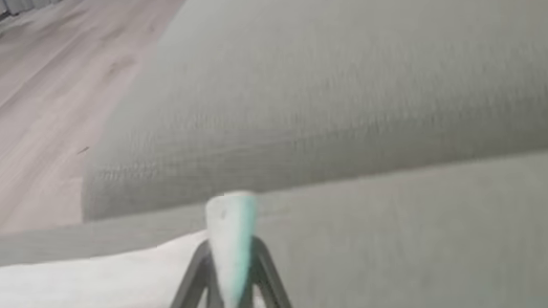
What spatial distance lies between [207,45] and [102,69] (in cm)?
145.7

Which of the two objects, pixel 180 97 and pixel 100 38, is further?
pixel 100 38

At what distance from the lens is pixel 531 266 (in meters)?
0.200

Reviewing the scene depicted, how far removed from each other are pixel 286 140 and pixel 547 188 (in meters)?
0.241

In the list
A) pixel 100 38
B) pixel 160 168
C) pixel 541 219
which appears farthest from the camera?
pixel 100 38

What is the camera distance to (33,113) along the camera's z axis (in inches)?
67.84

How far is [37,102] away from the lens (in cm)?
181.1

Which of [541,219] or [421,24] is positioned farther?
[421,24]

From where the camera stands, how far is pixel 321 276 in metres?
0.217

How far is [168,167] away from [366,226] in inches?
10.75

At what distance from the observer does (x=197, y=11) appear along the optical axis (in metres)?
0.781

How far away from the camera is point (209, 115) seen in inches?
19.10

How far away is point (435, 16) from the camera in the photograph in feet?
1.679

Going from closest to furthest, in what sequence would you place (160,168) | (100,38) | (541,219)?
(541,219)
(160,168)
(100,38)

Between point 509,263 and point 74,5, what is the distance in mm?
3506

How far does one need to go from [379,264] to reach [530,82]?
0.901 ft

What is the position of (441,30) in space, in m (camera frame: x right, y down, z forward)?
(0.147, -0.107, 0.486)

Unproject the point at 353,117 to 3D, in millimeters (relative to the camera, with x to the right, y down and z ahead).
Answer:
(66, -29, 446)

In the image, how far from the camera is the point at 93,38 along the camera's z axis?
241.4 centimetres

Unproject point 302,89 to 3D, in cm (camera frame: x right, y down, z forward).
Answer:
(2.5, -5.6, 47.3)

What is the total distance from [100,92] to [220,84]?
1.337m

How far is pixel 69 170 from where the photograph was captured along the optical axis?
4.200 ft
